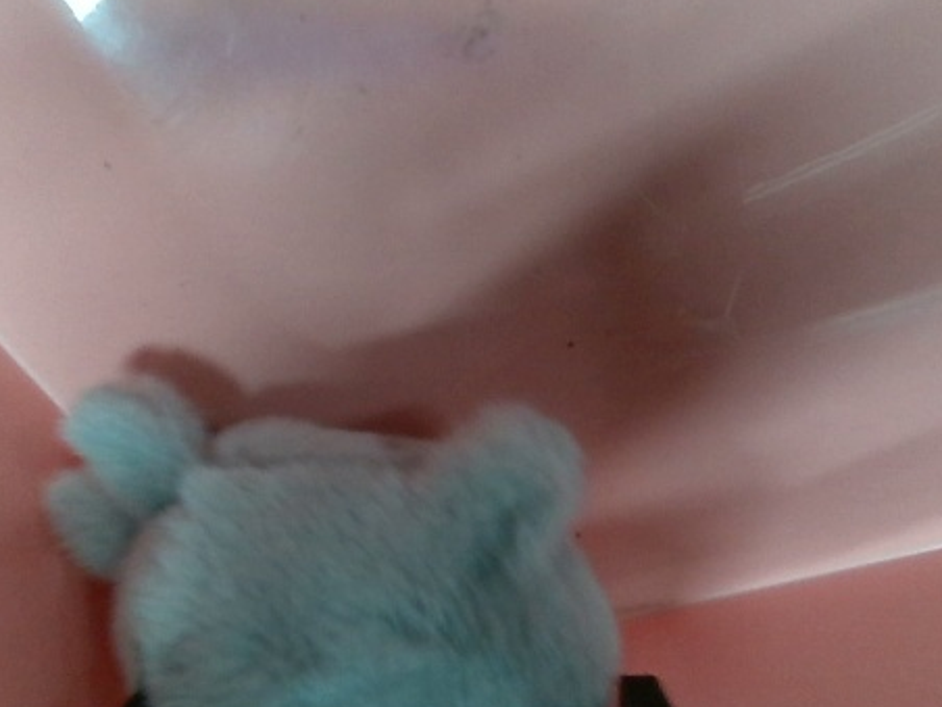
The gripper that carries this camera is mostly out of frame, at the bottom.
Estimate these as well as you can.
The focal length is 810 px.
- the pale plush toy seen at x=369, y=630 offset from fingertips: 0.00m left; 0.03m up; 0.03m back.
